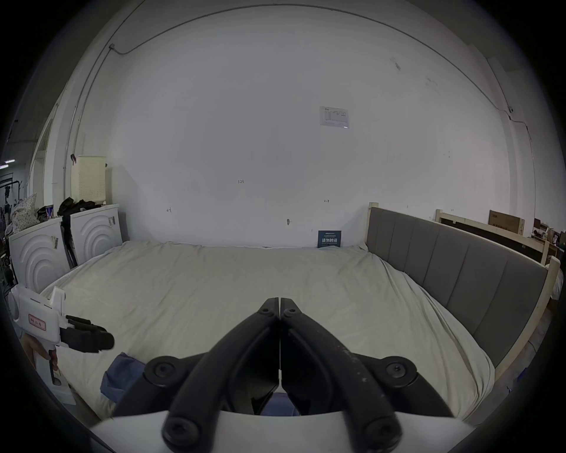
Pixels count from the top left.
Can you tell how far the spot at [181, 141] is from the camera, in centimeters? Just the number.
106.4
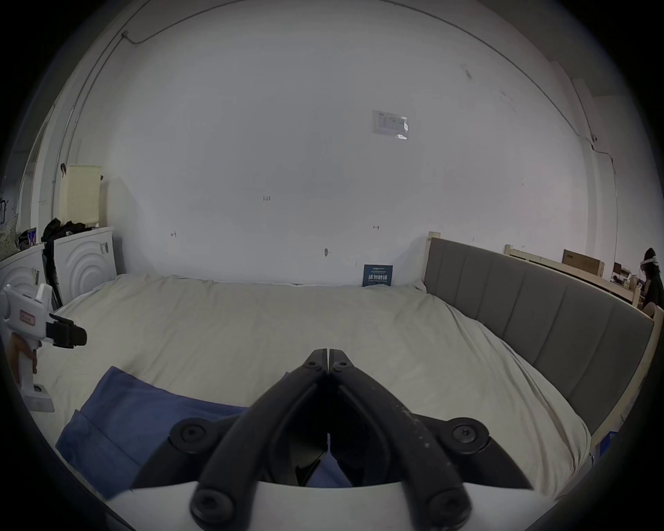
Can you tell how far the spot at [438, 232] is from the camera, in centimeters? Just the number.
110.7
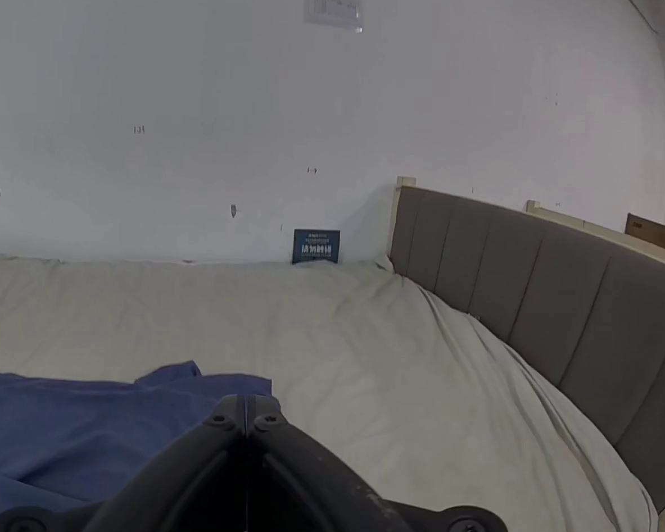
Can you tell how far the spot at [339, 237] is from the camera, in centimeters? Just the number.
121.5
